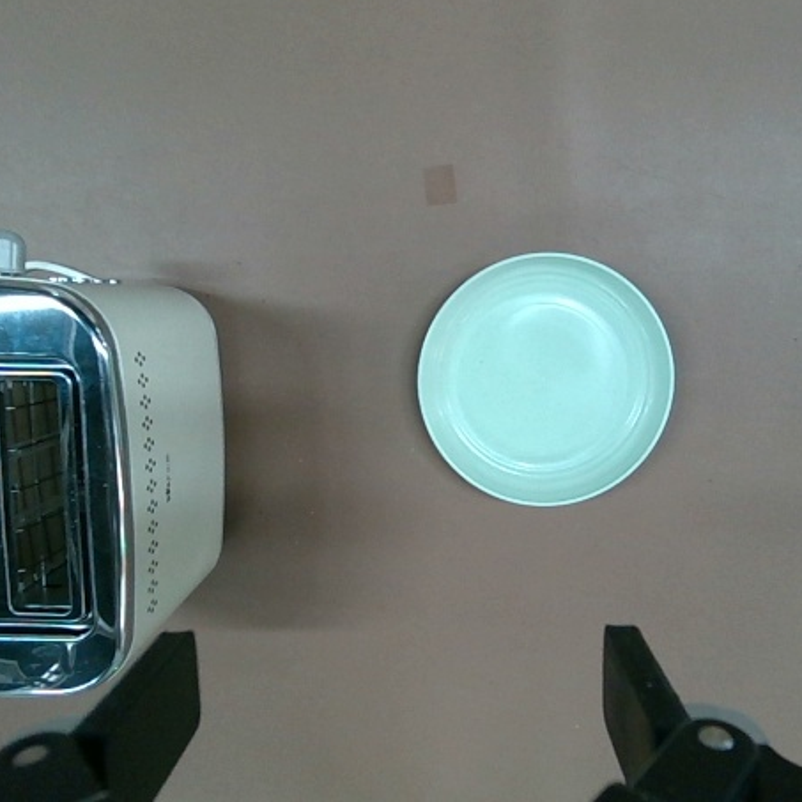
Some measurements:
| nearest to gripper (the toaster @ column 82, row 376 | the mint-green plate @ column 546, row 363) | toaster |
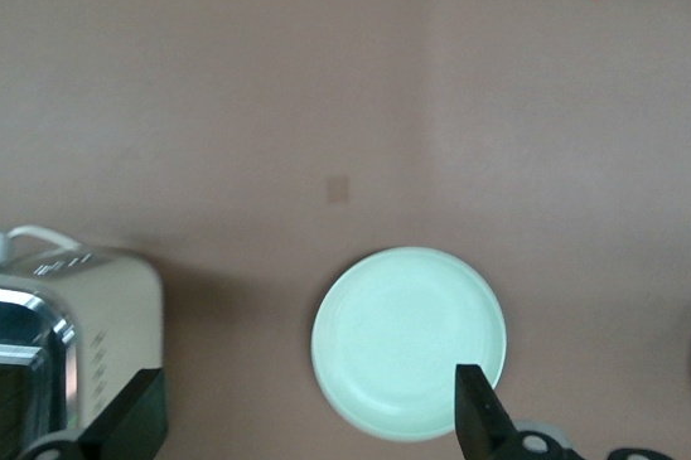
| nearest to gripper (the toaster | the mint-green plate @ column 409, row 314) | toaster |
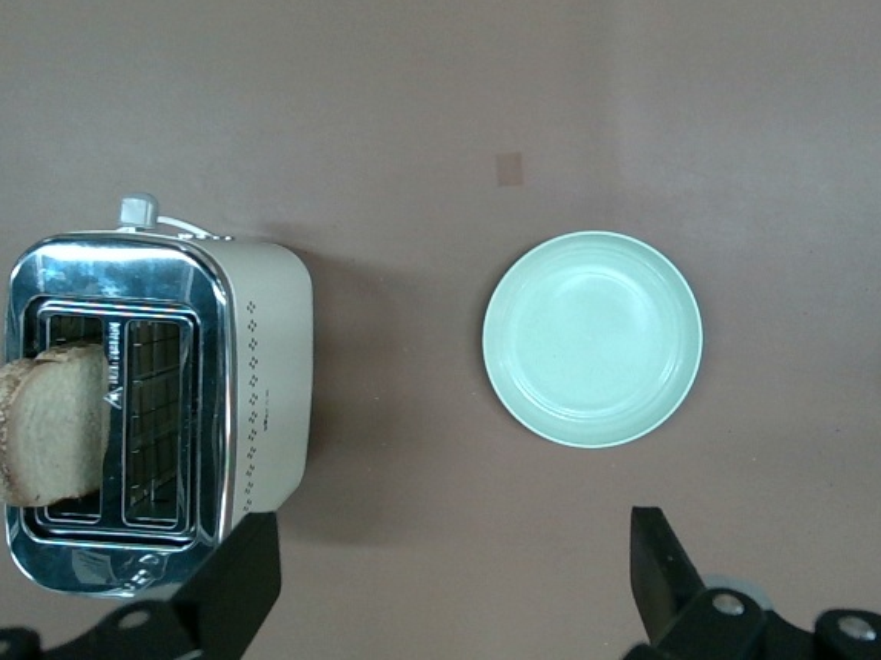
| nearest to gripper (the blue plate @ column 591, row 321 | the bread slice @ column 52, row 405) | bread slice |
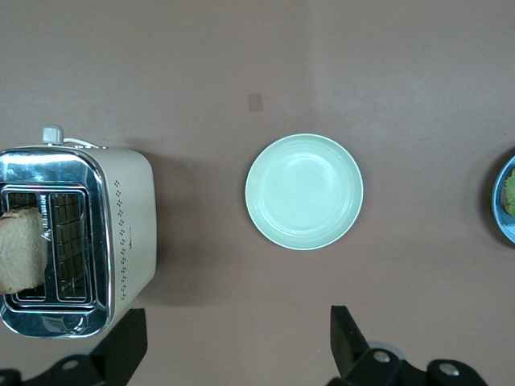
| nearest to gripper (the bread slice @ column 22, row 243 | the toaster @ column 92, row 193) | toaster |
